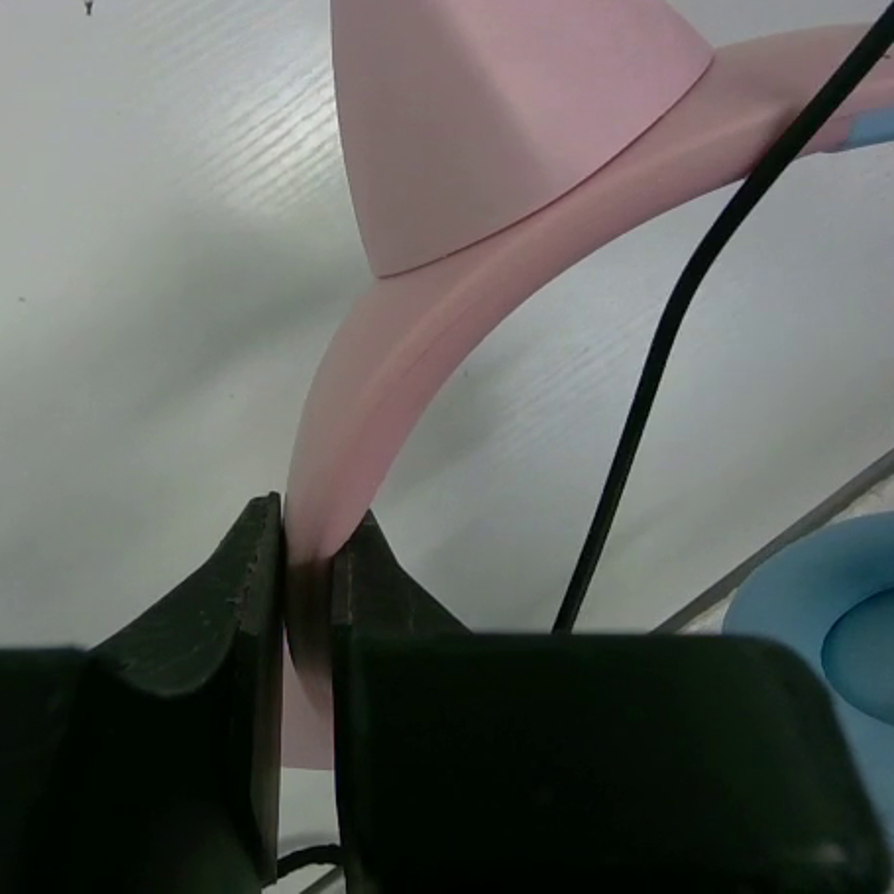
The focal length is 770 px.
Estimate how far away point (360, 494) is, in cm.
11.0
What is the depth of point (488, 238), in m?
0.093
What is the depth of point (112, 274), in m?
0.282
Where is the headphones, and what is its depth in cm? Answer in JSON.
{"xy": [529, 103], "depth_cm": 8.6}
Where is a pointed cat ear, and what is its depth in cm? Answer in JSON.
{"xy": [498, 73], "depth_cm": 8.7}
